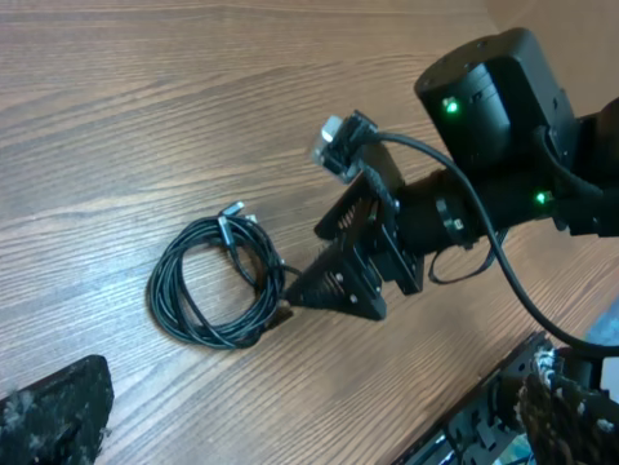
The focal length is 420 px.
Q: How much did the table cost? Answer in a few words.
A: Can't tell from the photo.
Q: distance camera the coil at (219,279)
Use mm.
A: 428 millimetres
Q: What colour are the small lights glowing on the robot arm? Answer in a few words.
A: Bright green.
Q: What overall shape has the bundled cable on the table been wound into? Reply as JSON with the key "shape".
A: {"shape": "ring"}
